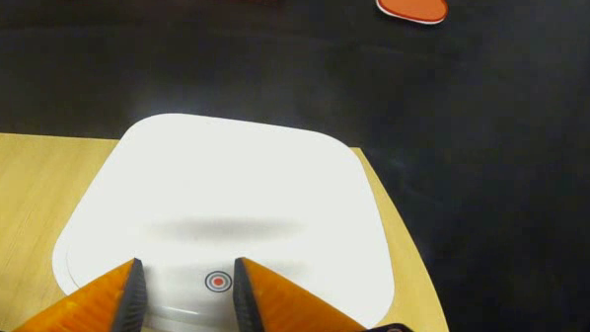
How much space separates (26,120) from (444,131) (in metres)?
0.92

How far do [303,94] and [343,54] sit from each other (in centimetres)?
10.8

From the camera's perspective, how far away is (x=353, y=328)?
0.10 meters

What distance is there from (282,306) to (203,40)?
452 mm

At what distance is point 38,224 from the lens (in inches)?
15.42

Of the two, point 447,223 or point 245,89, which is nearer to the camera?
point 245,89

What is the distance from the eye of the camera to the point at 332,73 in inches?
21.50

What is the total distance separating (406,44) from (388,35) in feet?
0.15

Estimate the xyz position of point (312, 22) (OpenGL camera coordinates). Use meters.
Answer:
(0.042, 0.245, -0.461)

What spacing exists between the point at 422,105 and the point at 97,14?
2.046 feet

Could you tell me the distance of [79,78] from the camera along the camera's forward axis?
0.45m

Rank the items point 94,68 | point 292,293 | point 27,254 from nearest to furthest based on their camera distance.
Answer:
1. point 292,293
2. point 27,254
3. point 94,68

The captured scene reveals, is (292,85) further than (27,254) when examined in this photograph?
Yes

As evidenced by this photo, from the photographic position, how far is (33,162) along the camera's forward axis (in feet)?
1.59

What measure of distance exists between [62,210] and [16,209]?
0.294ft

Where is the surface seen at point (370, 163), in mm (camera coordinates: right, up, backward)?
(183, 6, -765)

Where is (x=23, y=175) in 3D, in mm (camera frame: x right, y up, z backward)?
(-499, -25, -452)

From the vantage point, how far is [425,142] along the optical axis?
2.353ft

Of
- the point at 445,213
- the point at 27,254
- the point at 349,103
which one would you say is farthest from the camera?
the point at 445,213

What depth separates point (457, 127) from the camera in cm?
69.0

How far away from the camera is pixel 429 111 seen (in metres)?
0.65

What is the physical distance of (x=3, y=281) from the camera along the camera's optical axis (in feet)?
0.96

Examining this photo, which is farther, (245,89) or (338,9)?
(245,89)
